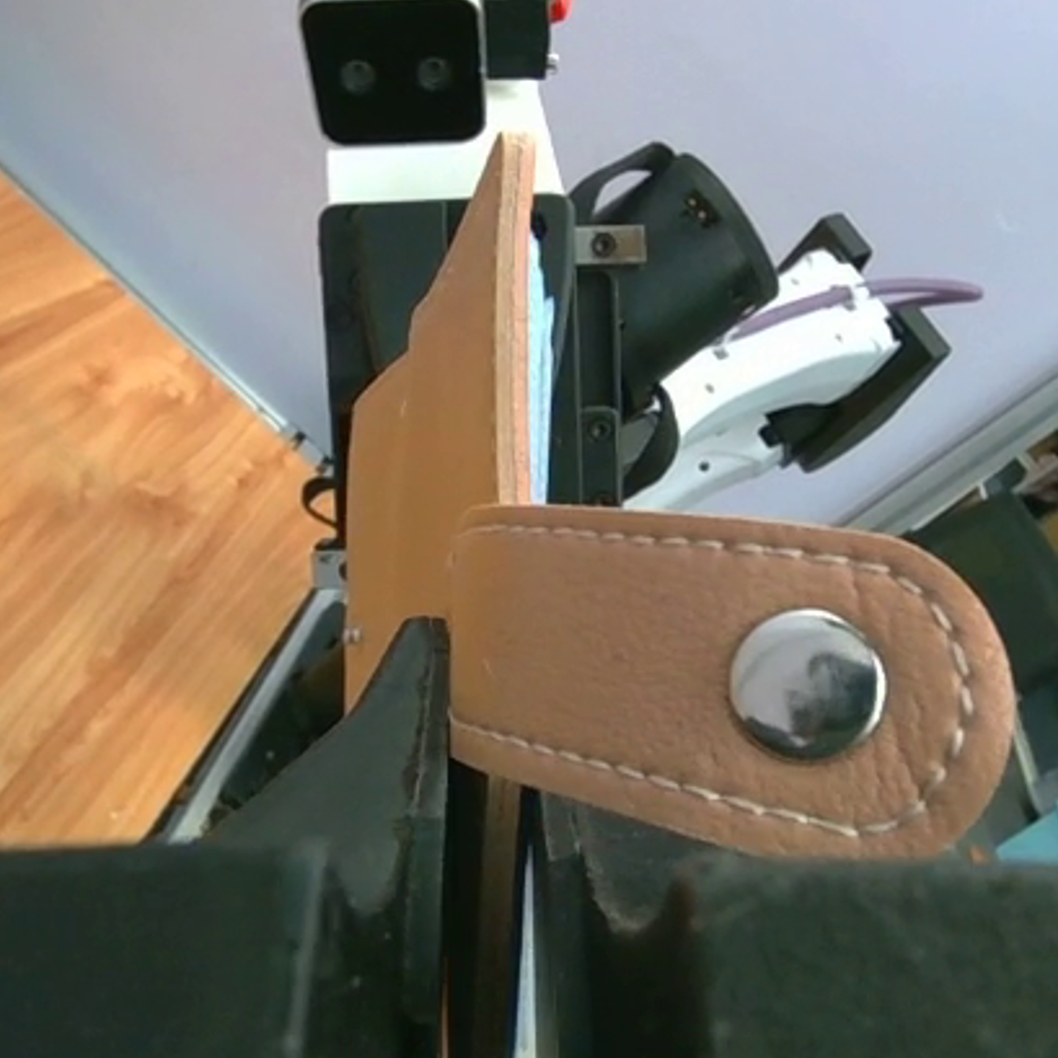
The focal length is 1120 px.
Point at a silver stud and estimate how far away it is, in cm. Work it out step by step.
Pixel: (805, 660)
Endpoints: (730, 685), (885, 685)
Size in the image = 885 - 730 = 155 px
Real size ~ 1.1 cm
Depth = focal length * real size / size in the image = 1120 * 1.1 / 155 = 7.9 cm
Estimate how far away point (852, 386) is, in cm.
55.7
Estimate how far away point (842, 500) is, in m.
0.90
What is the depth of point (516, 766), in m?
0.10
